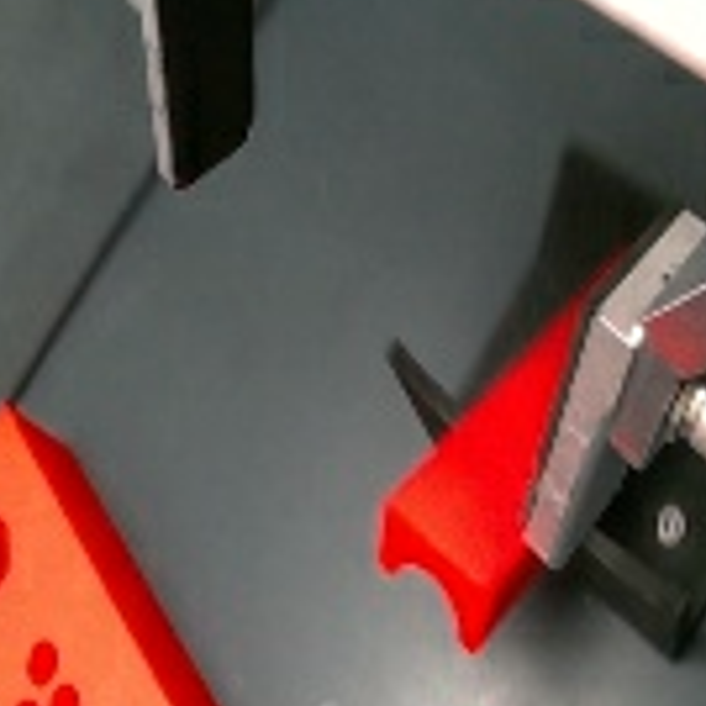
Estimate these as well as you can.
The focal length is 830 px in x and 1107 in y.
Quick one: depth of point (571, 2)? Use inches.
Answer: Approx. 16in
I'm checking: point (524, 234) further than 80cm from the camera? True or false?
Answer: False
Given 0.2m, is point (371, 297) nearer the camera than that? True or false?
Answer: False
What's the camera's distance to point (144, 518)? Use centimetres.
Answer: Approx. 41cm
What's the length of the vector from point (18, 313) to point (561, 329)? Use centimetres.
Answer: Approx. 30cm
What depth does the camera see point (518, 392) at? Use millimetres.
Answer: Approx. 279mm
